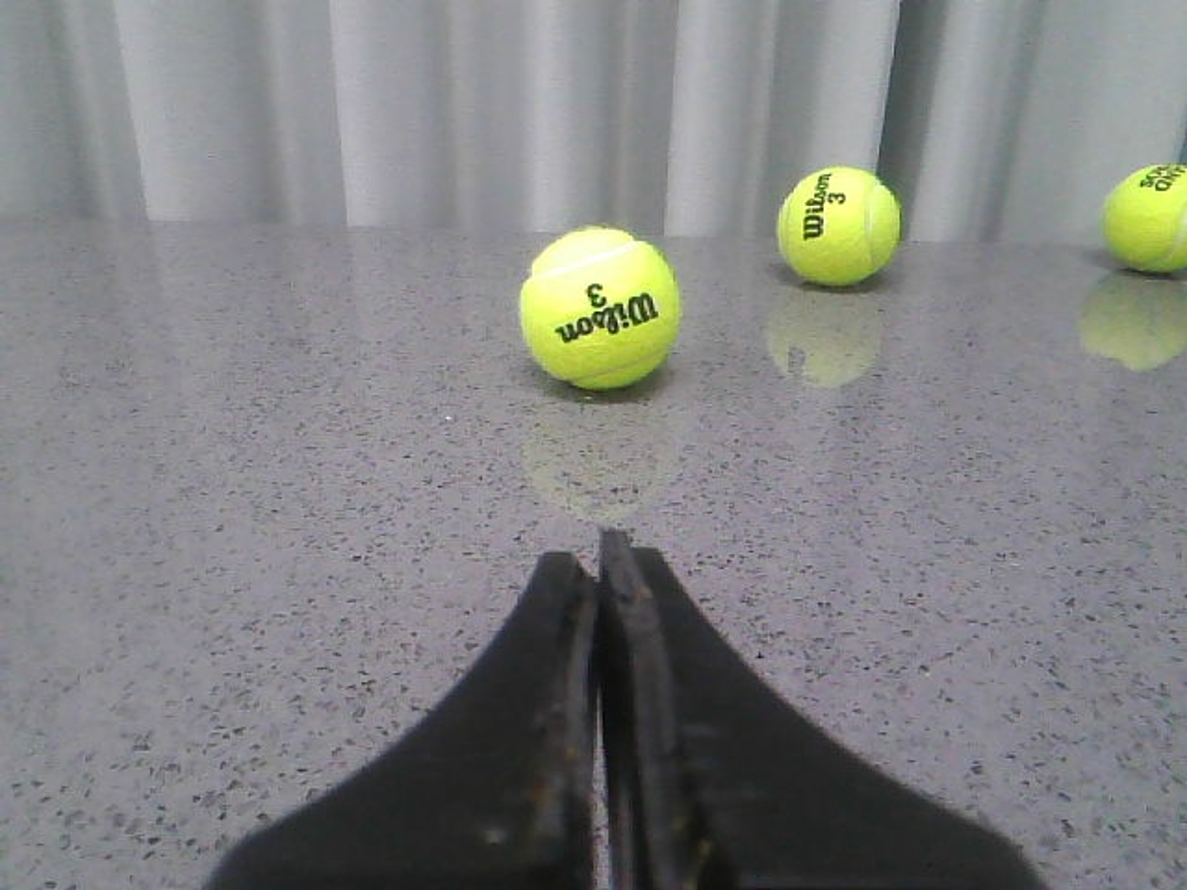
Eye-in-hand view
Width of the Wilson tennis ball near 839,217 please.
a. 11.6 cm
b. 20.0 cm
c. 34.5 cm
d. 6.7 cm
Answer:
d
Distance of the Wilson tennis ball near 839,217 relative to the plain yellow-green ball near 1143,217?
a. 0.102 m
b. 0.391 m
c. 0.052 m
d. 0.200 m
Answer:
d
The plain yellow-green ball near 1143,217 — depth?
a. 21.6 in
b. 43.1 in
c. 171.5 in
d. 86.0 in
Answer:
a
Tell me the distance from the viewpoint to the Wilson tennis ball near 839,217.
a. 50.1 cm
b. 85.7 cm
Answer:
a
